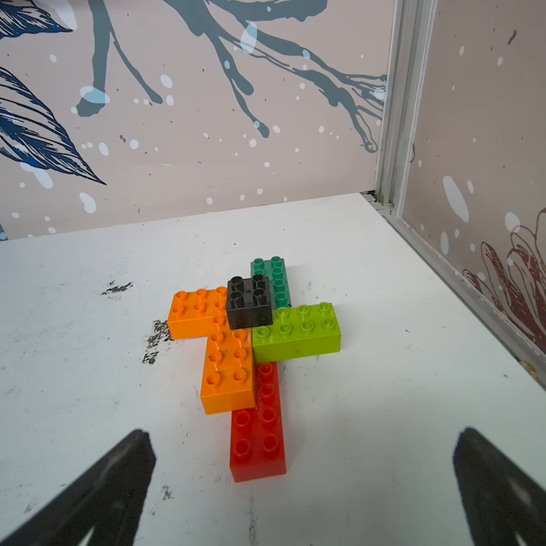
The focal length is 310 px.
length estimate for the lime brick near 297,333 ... 2.5 in
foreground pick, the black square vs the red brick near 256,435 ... the red brick
